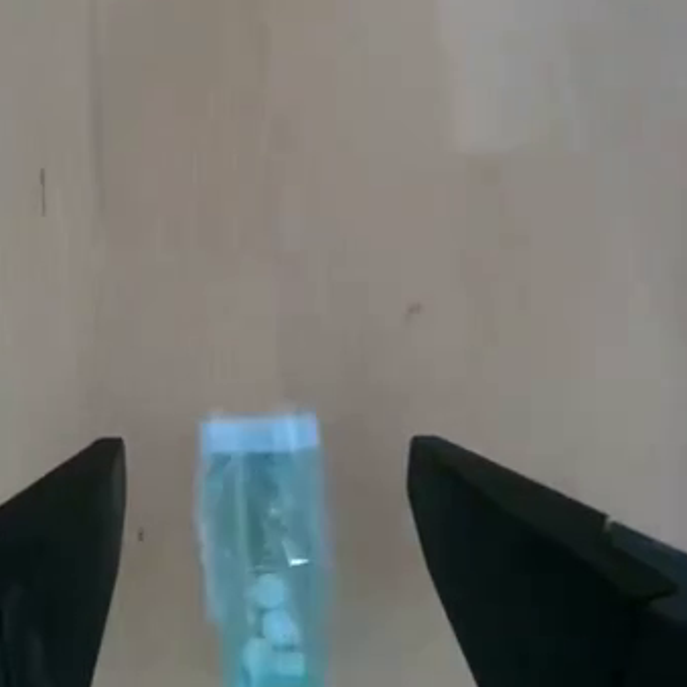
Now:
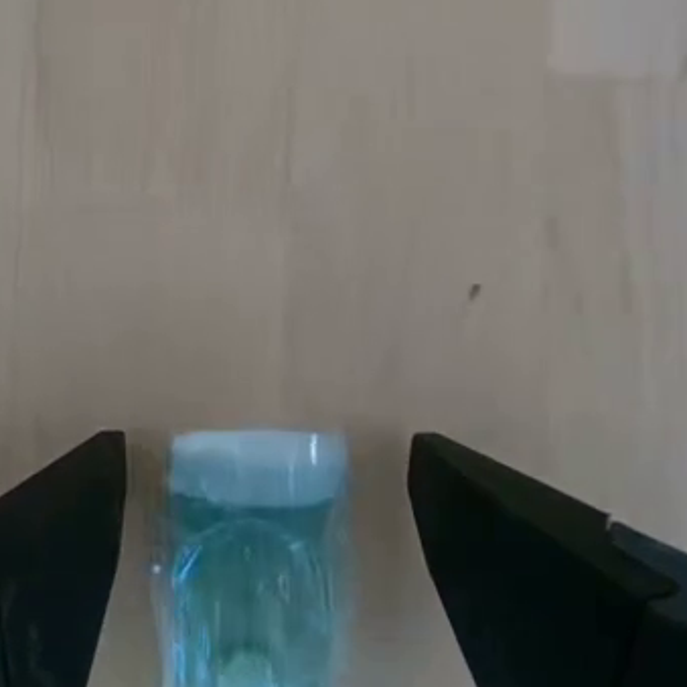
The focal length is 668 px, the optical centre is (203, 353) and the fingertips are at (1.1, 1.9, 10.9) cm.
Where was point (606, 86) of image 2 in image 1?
[498, 157]
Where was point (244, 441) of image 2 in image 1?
[243, 426]
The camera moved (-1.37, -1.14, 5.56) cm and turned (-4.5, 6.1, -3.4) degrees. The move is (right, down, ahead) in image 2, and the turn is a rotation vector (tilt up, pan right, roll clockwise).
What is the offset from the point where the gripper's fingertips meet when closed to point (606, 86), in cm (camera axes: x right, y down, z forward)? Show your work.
Match in image 1: (498, 157)
Lens distortion: small
Corrected for the turn = (498, 157) rotated by (4.5, -6.1, 3.4) degrees = (435, 124)
Parallax in x = 435 − 606 = -171 px
Pixels from centre = 435 − 203 = 232 px
Depth = (focal length × move right − pixels from centre × move ahead) / parallax = (668 × (-1.37) − 232 × 5.56) / (-171) = (-915.16 − 1289.92) / (-171) = -2205.08 / (-171) = 12.9 cm
Right of the camera = (x − centre x) × depth / focal length = (606 − 203) × 12.9 / 668 = 7.8 cm
Down from the camera = (y − centre y) × depth / focal length = (86 − 353) × 12.9 / 668 = -5.2 cm
From the fingertips = (right, down, depth) − fingertips = (7.8, -5.2, 12.9) − (1.1, 1.9, 10.9) = (6.7, -7.1, 2.0) cm
Would the fingertips close on that exact spot? no
